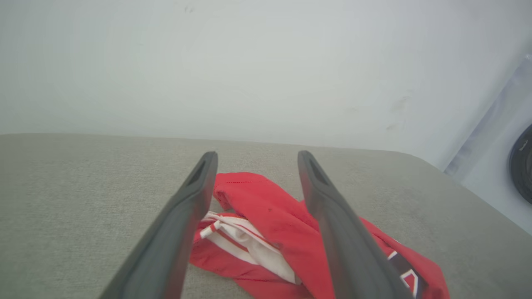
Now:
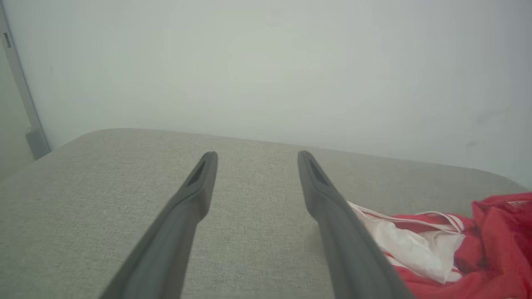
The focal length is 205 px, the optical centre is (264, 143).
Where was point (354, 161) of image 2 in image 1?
[280, 155]
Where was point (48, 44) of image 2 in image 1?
out of view
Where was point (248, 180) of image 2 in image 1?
[155, 188]
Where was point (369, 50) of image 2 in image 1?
[294, 41]
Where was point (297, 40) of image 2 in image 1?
[219, 28]
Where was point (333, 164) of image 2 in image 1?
[258, 160]
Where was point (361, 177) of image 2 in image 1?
[284, 172]
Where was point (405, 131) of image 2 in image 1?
[333, 120]
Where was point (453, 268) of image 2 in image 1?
hidden
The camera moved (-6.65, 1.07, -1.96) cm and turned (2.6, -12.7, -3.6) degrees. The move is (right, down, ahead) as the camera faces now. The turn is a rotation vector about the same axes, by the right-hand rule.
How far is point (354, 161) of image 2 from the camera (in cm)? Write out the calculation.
Same point in image 1: (280, 155)
Lens distortion: small
Corrected for the turn = (280, 155) rotated by (-2.6, 12.7, 3.6) degrees = (326, 168)
Shift in x = 326 - 354 = -28 px
Pixels from centre = 326 - 264 = 62 px
Depth = (focal length * move right - pixels from centre * move ahead) / shift = (205 * (-6.65) - 62 * (-1.96)) / (-28) = (-1363.25 - (-121.52)) / (-28) = -1241.73 / (-28) = 44.3 cm
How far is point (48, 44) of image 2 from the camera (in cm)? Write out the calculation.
Same point in image 1: out of view, so can't triangulate
Estimated depth ~ 52.1 cm
